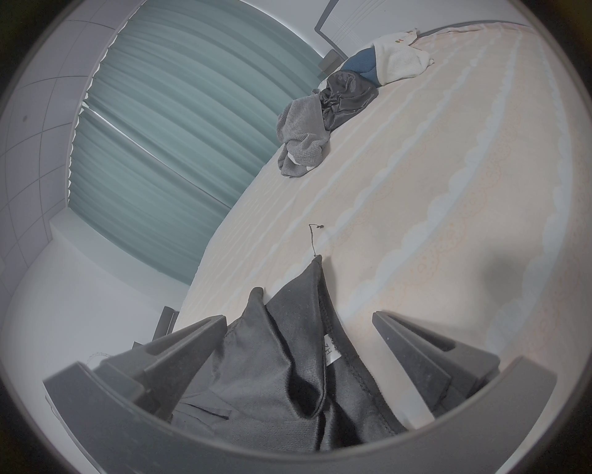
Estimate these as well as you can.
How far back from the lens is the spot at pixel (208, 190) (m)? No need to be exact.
Its depth is about 1.46 m.
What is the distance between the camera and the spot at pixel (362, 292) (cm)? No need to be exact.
11 cm, roughly.
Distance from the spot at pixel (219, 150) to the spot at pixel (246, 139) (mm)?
The distance is about 269 mm.
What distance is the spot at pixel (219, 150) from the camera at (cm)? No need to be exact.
It's 128 cm away.
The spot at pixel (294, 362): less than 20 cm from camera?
yes
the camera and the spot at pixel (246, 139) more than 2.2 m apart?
no
